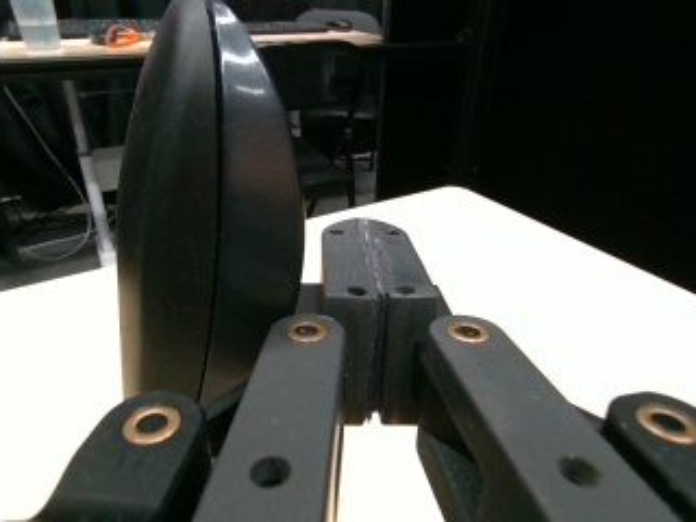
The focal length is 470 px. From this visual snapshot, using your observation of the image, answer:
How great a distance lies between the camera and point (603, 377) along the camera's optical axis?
1.235ft

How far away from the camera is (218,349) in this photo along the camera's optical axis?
0.085 metres

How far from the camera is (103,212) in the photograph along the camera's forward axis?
1573 millimetres

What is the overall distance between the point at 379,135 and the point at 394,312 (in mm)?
1462

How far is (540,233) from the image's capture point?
23.23 inches

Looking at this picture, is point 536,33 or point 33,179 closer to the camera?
point 536,33

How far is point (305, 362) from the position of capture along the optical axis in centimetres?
6.9

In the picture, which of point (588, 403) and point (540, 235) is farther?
point (540, 235)

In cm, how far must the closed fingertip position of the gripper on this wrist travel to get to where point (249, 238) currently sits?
3.8

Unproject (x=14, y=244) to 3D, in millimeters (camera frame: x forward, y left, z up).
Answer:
(1394, 1023, 50)

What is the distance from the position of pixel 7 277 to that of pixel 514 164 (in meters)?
1.635

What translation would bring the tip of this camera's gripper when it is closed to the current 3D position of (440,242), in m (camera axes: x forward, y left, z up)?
(0.447, -0.102, 0.024)

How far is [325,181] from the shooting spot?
1.328m

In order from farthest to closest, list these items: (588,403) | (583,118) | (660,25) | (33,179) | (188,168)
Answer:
(33,179)
(583,118)
(660,25)
(588,403)
(188,168)

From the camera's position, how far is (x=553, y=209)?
4.291 feet

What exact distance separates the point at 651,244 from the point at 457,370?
4.075 ft

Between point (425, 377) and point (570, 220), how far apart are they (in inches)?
52.21

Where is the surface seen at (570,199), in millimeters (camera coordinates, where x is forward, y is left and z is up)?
(1252, -579, 162)

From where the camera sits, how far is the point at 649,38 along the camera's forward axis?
990 millimetres

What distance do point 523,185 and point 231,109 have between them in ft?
4.629

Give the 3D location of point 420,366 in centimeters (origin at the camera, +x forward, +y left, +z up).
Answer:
(8.2, -1.2, -1.8)

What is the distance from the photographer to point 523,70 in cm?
126.9

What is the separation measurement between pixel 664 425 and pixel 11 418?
37.8 cm

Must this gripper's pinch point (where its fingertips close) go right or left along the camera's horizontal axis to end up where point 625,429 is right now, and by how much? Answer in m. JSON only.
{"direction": "right", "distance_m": 0.029}

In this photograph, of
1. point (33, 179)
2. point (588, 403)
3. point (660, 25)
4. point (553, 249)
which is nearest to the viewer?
point (588, 403)

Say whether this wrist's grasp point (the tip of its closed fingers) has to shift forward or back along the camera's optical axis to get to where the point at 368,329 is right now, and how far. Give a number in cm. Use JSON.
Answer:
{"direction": "back", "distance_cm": 2.8}

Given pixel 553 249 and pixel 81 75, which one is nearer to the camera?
pixel 553 249
